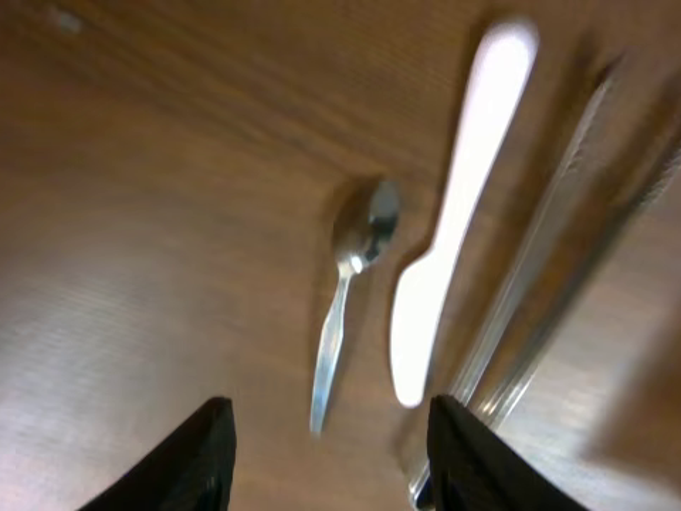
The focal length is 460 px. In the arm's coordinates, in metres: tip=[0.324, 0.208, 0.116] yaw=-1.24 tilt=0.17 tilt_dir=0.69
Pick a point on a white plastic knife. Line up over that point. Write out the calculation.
White plastic knife: pixel (505, 56)
Going straight down, the gripper lands at: (348, 253)
Gap right in the image ≈ 0.060 m
Gap up in the image ≈ 0.084 m
Image right, in the arm's axes = (cos(yaw), sin(yaw)) = (cos(-1.24), sin(-1.24)) = (0.325, -0.946)
Image up, in the arm's axes = (-sin(yaw), cos(yaw)) = (0.946, 0.325)
Move = gap right × image right + gap up × image up = 0.060 × (0.325, -0.946) + 0.084 × (0.946, 0.325) = (0.099, -0.029) m
Goal = tip + move = (0.324, 0.208) + (0.099, -0.029) = (0.423, 0.179) m
Length of the move = √(0.099² + (-0.029)²) = 0.103 m
Lined up before moving (within 0.02 m)? 0.103 ≥ 0.02, so no
